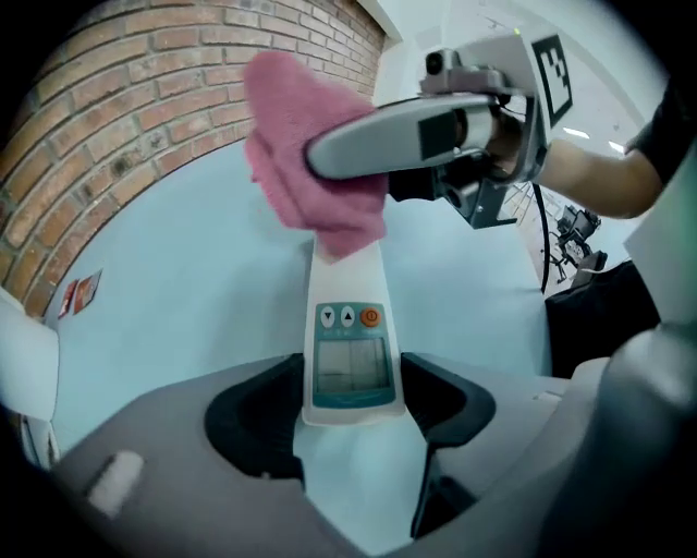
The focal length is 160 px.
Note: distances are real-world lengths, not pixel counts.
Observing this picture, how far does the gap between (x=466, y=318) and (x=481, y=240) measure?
151 mm

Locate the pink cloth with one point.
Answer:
(285, 125)

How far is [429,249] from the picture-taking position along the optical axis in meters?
0.176

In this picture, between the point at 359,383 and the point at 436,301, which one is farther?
the point at 436,301

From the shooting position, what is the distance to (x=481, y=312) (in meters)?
0.140

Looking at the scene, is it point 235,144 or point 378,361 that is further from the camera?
point 235,144

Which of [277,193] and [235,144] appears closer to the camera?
[277,193]

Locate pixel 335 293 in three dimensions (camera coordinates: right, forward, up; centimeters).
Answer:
(-1.2, 11.5, -1.4)

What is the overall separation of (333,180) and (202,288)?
0.443ft

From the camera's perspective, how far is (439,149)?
0.067m

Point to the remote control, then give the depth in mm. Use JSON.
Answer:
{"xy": [349, 338], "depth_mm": 103}

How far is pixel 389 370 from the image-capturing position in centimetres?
9.7

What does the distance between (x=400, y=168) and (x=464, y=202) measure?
0.231 feet

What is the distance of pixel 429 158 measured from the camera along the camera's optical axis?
70 millimetres

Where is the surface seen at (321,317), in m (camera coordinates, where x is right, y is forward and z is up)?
(-0.021, 0.108, -0.029)

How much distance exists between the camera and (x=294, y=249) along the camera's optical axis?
5.81 inches

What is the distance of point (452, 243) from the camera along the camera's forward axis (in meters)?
0.189

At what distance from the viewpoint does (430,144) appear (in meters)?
0.065

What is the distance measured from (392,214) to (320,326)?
0.165m
